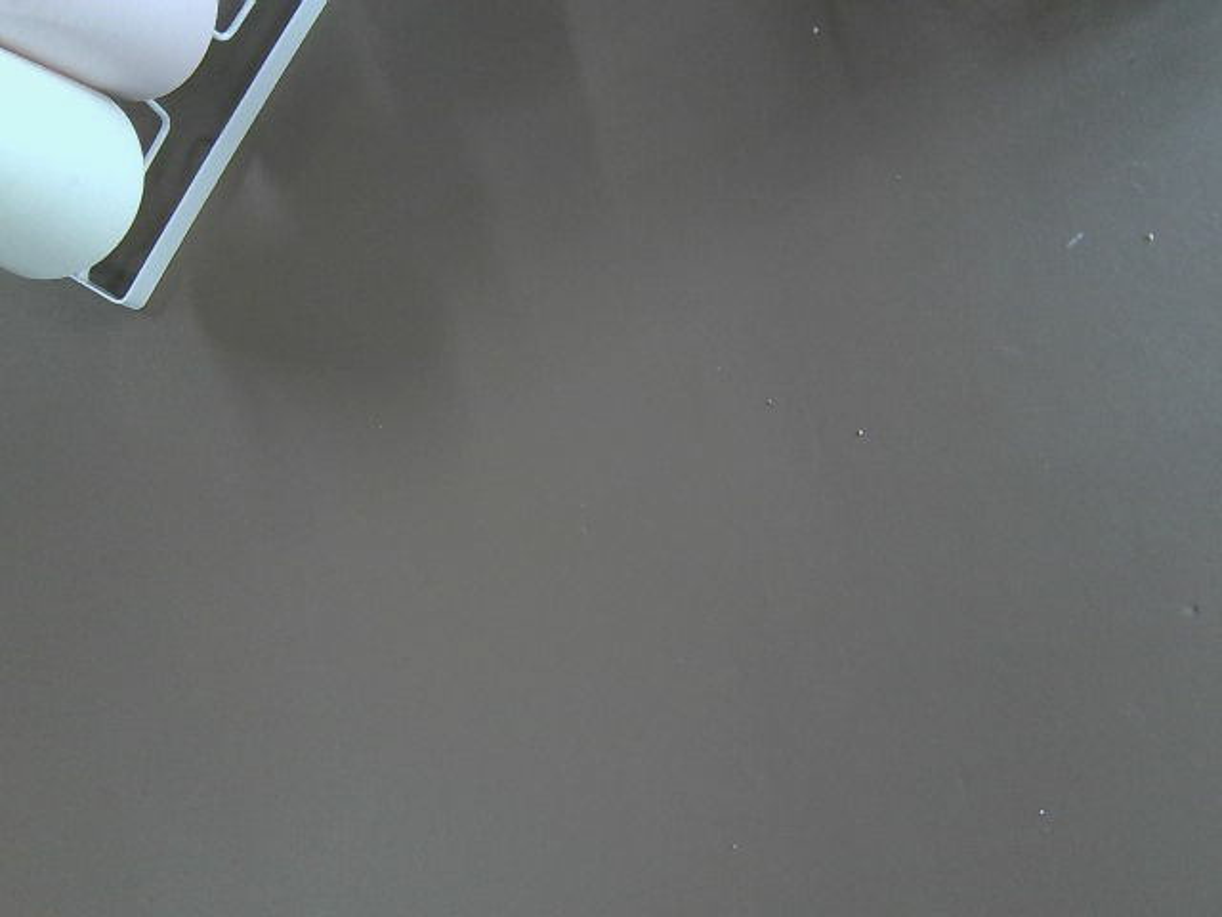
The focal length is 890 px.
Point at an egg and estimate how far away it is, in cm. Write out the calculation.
Position in the image: (69, 144)
Endpoints: (71, 81), (71, 274)
Span in the image = 274 - 81 = 193 px
Real span ~ 6.5 cm
Distance = focal length * real span / span in the image = 890 * 6.5 / 193 = 30.0 cm
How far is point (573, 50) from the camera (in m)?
0.399
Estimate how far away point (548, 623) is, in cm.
39.2
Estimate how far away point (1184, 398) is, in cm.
38.3
